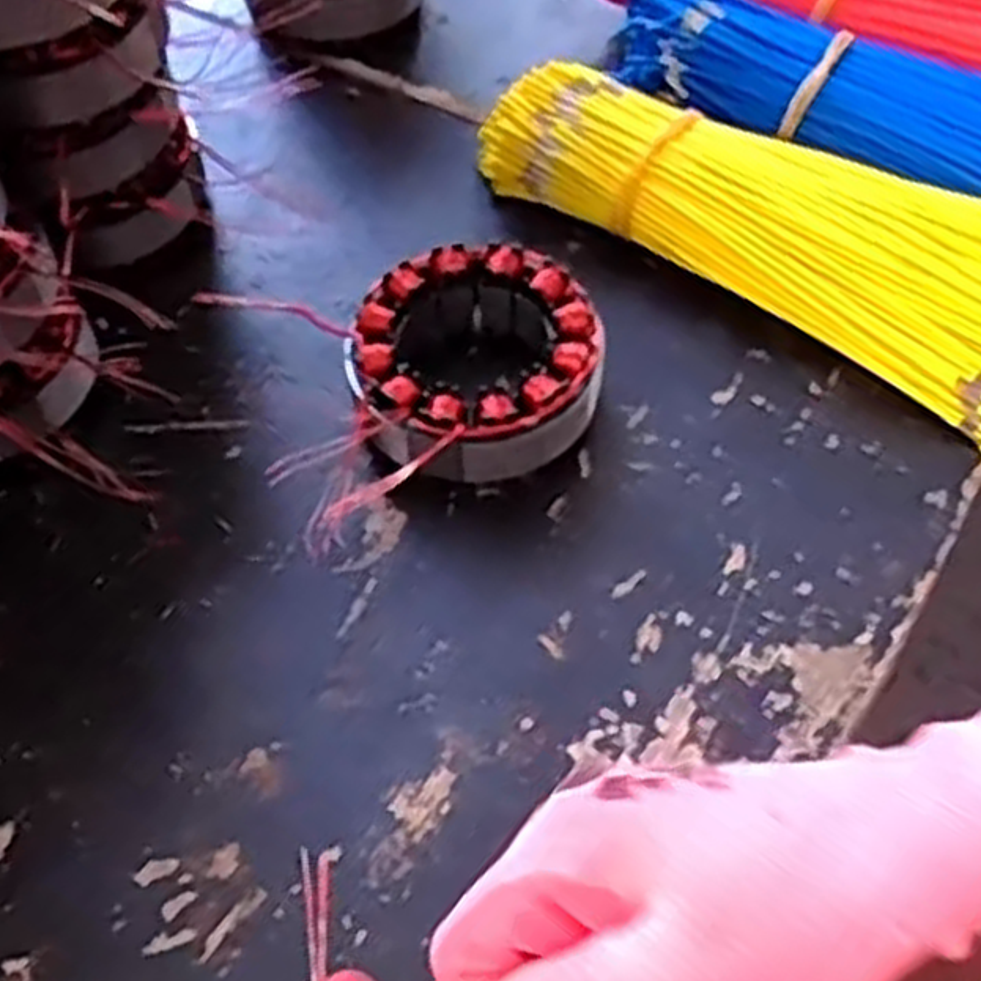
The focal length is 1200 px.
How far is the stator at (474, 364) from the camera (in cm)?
42.9
